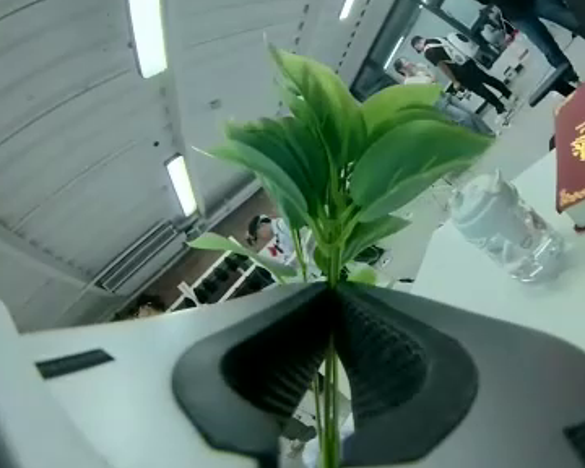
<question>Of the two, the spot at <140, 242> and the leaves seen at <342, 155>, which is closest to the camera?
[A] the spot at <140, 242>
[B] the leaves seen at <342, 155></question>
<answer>[B]</answer>
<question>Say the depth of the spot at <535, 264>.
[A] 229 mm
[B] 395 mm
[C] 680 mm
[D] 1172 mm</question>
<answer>[A]</answer>
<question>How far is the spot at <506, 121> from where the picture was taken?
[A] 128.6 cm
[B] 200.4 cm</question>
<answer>[B]</answer>
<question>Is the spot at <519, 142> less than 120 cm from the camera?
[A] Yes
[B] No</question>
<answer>[B]</answer>
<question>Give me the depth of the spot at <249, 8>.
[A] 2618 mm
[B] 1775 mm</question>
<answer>[B]</answer>
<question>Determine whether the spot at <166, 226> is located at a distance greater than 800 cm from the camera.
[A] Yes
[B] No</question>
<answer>[B]</answer>
